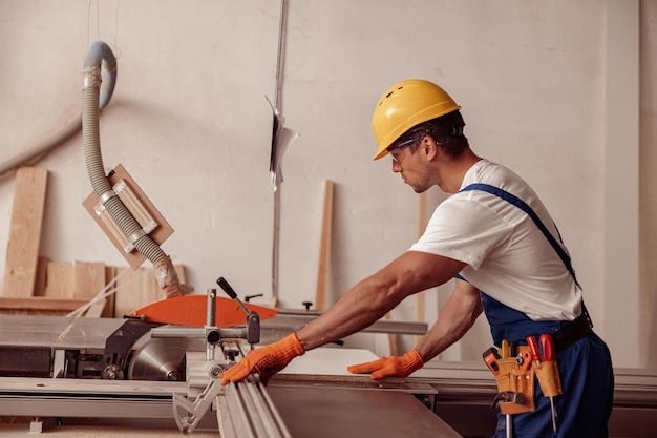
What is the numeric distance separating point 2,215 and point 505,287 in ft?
10.7

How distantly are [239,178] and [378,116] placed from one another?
2.39m

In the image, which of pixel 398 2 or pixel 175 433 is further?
pixel 398 2

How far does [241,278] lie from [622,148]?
2.52 meters

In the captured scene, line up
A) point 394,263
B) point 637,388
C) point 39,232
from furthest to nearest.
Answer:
1. point 39,232
2. point 637,388
3. point 394,263

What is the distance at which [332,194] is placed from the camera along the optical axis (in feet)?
14.2

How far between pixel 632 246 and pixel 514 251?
3142 millimetres

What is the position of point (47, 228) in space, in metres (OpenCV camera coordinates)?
(-1.61, 0.05, 4.12)

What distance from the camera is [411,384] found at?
2057 mm

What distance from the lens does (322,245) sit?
4273 mm

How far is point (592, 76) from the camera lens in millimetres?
4656

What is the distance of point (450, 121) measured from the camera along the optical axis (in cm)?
193

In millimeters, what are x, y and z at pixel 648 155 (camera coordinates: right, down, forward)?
(2044, -403, 4602)

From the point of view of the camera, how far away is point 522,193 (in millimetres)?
1756

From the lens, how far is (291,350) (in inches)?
68.1

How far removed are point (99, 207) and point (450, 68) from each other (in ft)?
8.38

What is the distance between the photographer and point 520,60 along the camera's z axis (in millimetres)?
4602

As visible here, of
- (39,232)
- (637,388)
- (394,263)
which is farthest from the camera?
(39,232)

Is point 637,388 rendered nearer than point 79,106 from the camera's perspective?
Yes

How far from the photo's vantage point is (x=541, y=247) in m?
1.72

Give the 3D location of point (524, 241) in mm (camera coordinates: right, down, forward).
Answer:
(463, 52, 1702)

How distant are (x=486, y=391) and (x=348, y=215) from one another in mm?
2251
